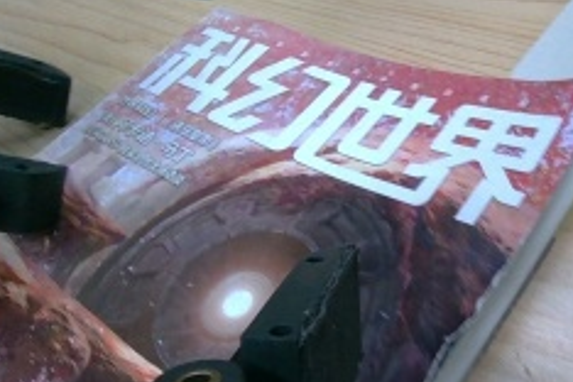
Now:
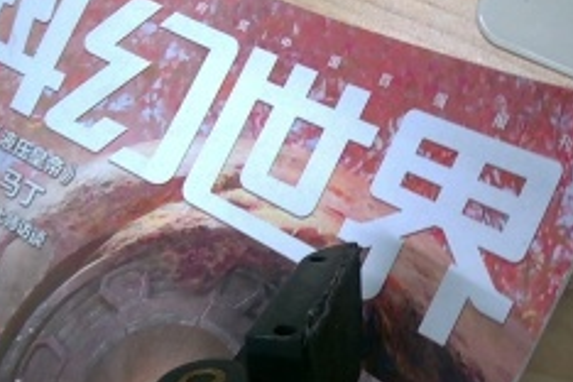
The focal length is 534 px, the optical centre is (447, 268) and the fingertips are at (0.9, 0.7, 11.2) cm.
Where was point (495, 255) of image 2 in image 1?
[515, 171]
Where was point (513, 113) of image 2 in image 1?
[531, 98]
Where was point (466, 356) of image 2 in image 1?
[489, 229]
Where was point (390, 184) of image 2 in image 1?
[445, 142]
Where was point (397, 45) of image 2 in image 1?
[458, 76]
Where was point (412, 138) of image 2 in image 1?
[462, 118]
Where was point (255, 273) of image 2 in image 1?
[337, 199]
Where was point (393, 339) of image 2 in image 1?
[435, 225]
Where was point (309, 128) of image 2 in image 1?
[391, 119]
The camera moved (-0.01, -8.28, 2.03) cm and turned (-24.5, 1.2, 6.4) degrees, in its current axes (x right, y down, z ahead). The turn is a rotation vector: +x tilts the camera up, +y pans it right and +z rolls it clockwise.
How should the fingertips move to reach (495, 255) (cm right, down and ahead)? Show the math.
In image 1: (515, 171)
Lens distortion: small
Corrected for the turn = (515, 171) rotated by (24.5, -1.2, -6.4) degrees = (488, -110)
Parallax in y = -110 - 255 = -365 px
Pixels from centre = -110 - 268 = -378 px
Depth = (focal length × move down - pixels from centre × move ahead) / parallax = (534 × (-8.28) - (-378) × 2.03) / (-365) = (-4421.52 - (-767.34)) / (-365) = -3654.18 / (-365) = 10.0 cm
Right of the camera = (x - centre x) × depth / focal length = (495 - 447) × 10.0 / 534 = 0.9 cm
Down from the camera = (y - centre y) × depth / focal length = (255 - 268) × 10.0 / 534 = -0.2 cm
From the fingertips = (right, down, depth) - fingertips = (0.9, -0.2, 10.0) - (0.9, 0.7, 11.2) = (0.0, -0.9, -1.2) cm
If I closed now, would that point be between the fingertips? maybe
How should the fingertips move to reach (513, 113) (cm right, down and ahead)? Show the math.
In image 1: (531, 98)
Lens distortion: small
Corrected for the turn = (531, 98) rotated by (24.5, -1.2, -6.4) degrees = (502, -225)
Parallax in y = -225 - 113 = -338 px
Pixels from centre = -225 - 268 = -493 px
Depth = (focal length × move down - pixels from centre × move ahead) / parallax = (534 × (-8.28) - (-493) × 2.03) / (-338) = (-4421.52 - (-1000.79)) / (-338) = -3420.73 / (-338) = 10.1 cm
Right of the camera = (x - centre x) × depth / focal length = (513 - 447) × 10.1 / 534 = 1.2 cm
Down from the camera = (y - centre y) × depth / focal length = (113 - 268) × 10.1 / 534 = -2.9 cm
From the fingertips = (right, down, depth) - fingertips = (1.2, -2.9, 10.1) - (0.9, 0.7, 11.2) = (0.3, -3.6, -1.1) cm
If I closed now, would that point be between the fingertips? no
